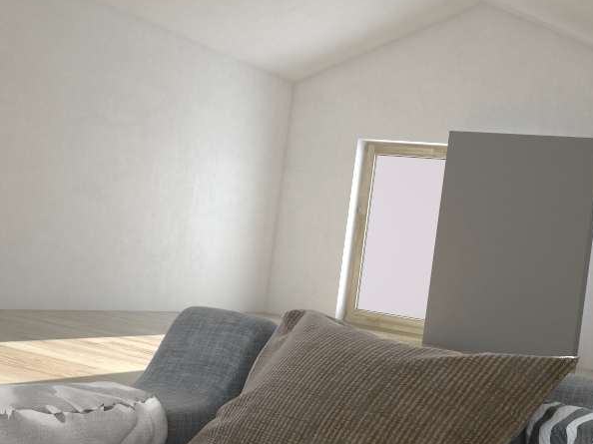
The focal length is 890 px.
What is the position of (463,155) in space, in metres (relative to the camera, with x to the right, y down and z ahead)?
(1.73, -0.70, 9.10)

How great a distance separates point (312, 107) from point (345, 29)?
128 cm

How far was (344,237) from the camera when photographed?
1017 centimetres

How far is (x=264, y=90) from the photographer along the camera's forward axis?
10.3 meters

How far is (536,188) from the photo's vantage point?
862 centimetres

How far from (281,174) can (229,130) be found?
43.3 inches

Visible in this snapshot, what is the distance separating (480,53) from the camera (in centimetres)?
945

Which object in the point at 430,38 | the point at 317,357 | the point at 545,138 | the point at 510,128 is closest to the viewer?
the point at 317,357

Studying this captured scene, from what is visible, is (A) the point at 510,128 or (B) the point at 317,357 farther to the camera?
(A) the point at 510,128

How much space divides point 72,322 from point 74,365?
2.19m

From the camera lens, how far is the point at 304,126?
34.9 ft

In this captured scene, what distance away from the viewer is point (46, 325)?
688cm

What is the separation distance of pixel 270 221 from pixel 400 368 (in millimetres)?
9399

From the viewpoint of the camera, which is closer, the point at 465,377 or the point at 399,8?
the point at 465,377

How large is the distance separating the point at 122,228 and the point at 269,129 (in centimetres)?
248

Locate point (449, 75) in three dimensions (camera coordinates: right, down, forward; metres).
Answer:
(1.67, -1.60, 9.62)

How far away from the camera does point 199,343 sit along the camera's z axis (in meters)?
1.63

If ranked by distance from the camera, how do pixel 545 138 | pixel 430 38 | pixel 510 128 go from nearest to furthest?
1. pixel 545 138
2. pixel 510 128
3. pixel 430 38

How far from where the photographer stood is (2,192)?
7.58 m

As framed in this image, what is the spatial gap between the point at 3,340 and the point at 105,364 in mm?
899

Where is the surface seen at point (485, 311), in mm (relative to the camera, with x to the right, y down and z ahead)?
(1911, 906, 8788)

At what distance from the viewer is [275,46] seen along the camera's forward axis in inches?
382

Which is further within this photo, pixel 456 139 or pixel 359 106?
pixel 359 106
